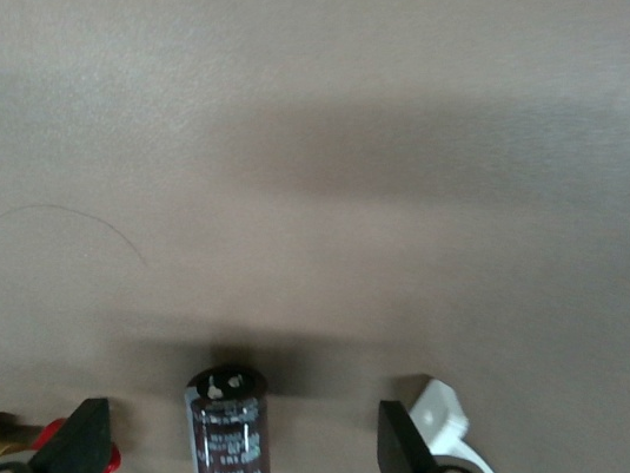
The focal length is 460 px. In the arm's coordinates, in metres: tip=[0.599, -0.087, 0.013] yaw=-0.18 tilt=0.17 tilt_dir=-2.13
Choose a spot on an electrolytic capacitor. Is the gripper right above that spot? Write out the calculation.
Electrolytic capacitor: pixel (225, 398)
Where the gripper would land: (243, 425)
Gap right in the image ≈ -0.006 m
Gap up in the image ≈ 0.013 m
Image right, in the arm's axes = (cos(yaw), sin(yaw)) = (cos(-0.18), sin(-0.18)) = (0.984, -0.179)
Image up, in the arm's axes = (-sin(yaw), cos(yaw)) = (0.179, 0.984)
Move = gap right × image right + gap up × image up = -0.006 × (0.984, -0.179) + 0.013 × (0.179, 0.984) = (-0.004, 0.014) m
Target = tip + move = (0.599, -0.087) + (-0.004, 0.014) = (0.595, -0.073) m
Distance to move = √((-0.004)² + 0.014²) = 0.015 m
Lined up (within 0.02 m)? 0.015 < 0.02, so yes
